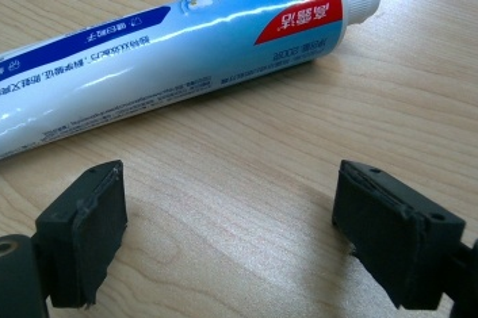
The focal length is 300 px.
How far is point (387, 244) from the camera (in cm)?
6.7
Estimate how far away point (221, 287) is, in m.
0.096
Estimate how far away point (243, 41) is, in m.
0.112
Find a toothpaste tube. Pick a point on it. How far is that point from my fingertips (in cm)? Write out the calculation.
Where the fingertips would meet: at (227, 179), depth ~ 11.2 cm
Toothpaste tube: at (22, 98), depth ~ 10.5 cm
Ahead = object depth - fingertip depth = 10.5 - 11.2 = -0.7 cm
Right of the fingertips ~ -7.4 cm
Down from the fingertips ~ -2.9 cm
Total distance = sqrt(ahead**2 + right**2 + down**2) = sqrt((-0.7)**2 + (-7.4)**2 + (-2.9)**2) = 8.0 cm
